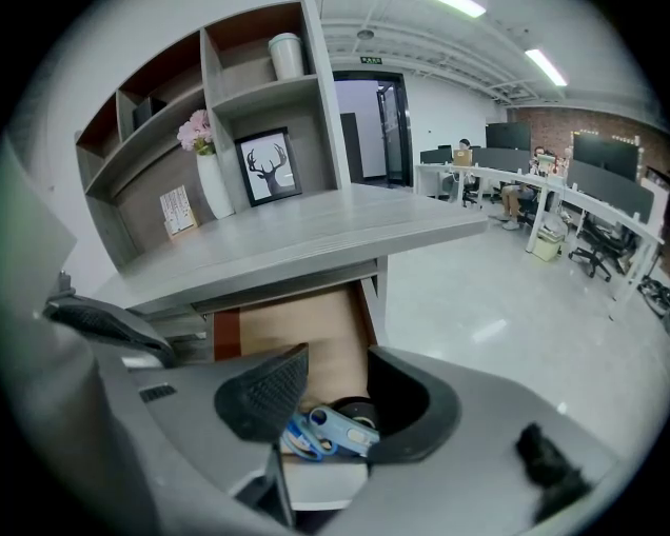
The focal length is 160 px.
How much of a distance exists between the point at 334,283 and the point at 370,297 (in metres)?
0.040

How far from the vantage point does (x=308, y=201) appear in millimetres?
268

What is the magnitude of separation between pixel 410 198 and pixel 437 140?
3.921m

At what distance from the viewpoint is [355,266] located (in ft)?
0.498

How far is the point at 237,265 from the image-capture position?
94 mm

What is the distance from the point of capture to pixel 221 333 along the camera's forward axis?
0.511 ft

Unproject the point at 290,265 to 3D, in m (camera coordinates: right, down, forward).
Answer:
(-0.025, -0.001, 0.087)

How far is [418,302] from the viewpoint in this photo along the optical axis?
0.903 meters

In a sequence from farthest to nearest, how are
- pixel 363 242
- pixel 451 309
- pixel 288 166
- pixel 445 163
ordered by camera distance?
pixel 445 163, pixel 451 309, pixel 288 166, pixel 363 242

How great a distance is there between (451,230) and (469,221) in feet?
0.073

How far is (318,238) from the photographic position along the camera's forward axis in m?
0.107

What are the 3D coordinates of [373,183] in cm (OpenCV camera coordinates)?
(89.8, -198.3, 343.1)

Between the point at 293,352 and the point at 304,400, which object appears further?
the point at 304,400

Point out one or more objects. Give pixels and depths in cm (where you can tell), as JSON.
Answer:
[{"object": "scissors", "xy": [303, 439]}, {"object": "open drawer", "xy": [302, 325], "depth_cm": 19.6}]

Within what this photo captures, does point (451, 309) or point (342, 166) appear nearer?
point (342, 166)

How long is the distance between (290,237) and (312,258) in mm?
43

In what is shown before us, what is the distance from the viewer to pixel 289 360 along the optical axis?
79 mm

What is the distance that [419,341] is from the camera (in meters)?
0.696
